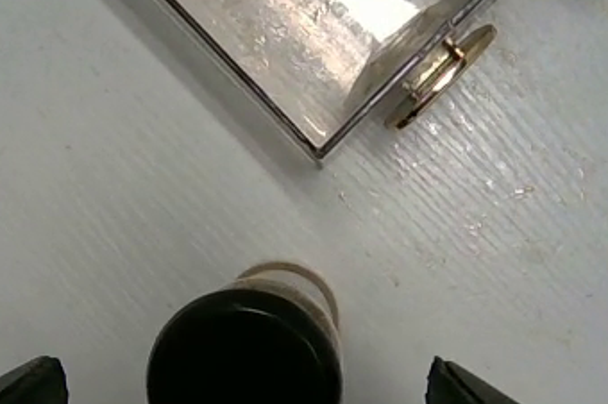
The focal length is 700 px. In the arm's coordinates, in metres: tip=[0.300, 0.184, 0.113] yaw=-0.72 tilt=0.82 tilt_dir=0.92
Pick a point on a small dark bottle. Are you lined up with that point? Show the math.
Small dark bottle: pixel (244, 372)
Going straight down, the gripper lands at: (244, 376)
Gap right in the picture ≈ 0.000 m
Gap up in the picture ≈ 0.003 m
Picture right, in the arm's axes = (cos(yaw), sin(yaw)) = (cos(-0.72), sin(-0.72)) = (0.752, -0.659)
Picture up, in the arm's axes = (-sin(yaw), cos(yaw)) = (0.659, 0.752)
Move = gap right · picture right + gap up · picture up = 0.000 · (0.752, -0.659) + 0.003 · (0.659, 0.752) = (0.002, 0.002) m
New position = tip + move = (0.300, 0.184) + (0.002, 0.002) = (0.302, 0.186) m
Length of the move = √(0.002² + 0.002²) = 0.003 m
Lined up (within 0.02 m)? 0.003 < 0.02, so yes
